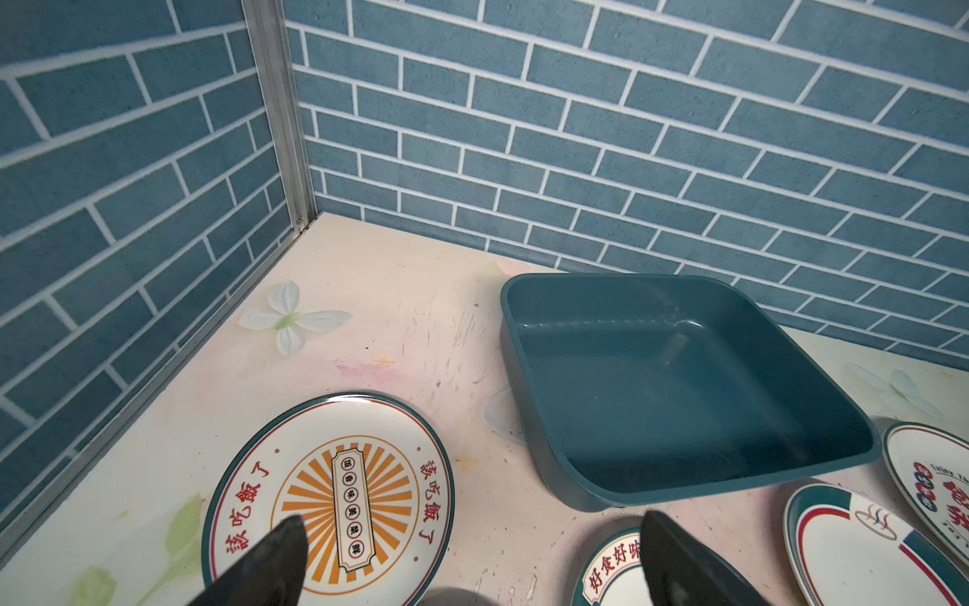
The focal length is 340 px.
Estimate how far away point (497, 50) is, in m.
0.403
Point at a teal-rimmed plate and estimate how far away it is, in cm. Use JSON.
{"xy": [348, 463], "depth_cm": 30.3}
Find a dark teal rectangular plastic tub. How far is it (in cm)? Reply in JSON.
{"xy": [671, 396], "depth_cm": 40.8}
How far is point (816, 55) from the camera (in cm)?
36.2
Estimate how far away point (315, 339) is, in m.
0.387
